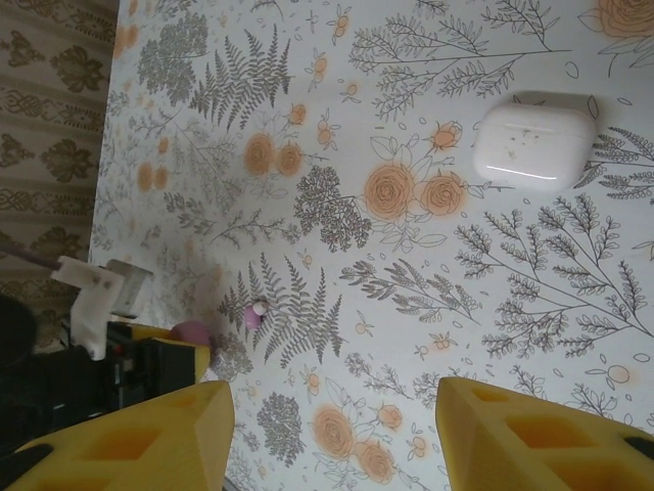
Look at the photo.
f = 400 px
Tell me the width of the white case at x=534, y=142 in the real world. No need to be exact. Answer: About 6 centimeters.
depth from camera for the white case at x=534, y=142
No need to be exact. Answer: Looks like 21 centimeters.
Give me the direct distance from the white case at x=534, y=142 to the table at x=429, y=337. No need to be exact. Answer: It's about 14 centimeters.
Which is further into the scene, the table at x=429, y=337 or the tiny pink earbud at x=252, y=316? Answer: The tiny pink earbud is further.
